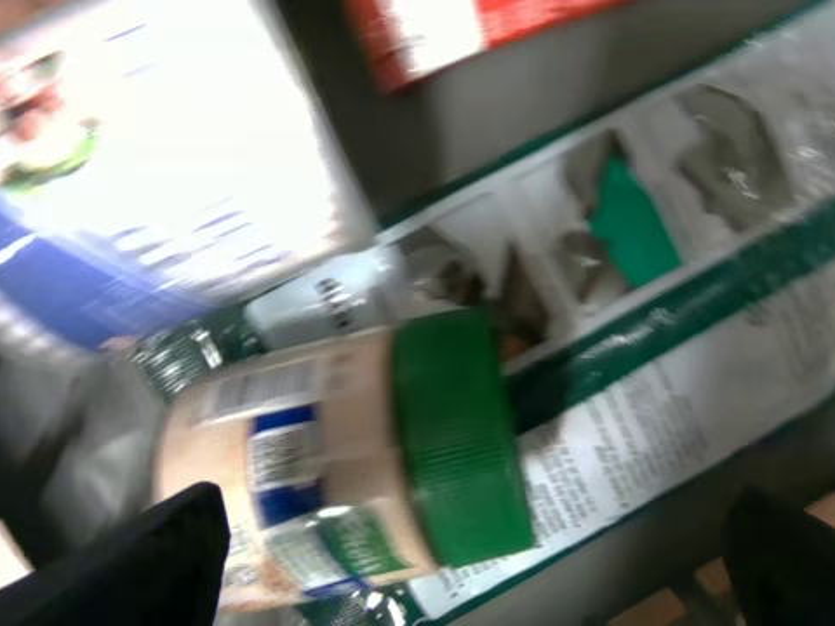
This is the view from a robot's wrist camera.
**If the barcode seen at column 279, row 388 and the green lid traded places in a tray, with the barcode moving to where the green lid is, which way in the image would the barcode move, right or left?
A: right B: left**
A

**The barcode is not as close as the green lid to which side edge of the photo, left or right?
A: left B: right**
B

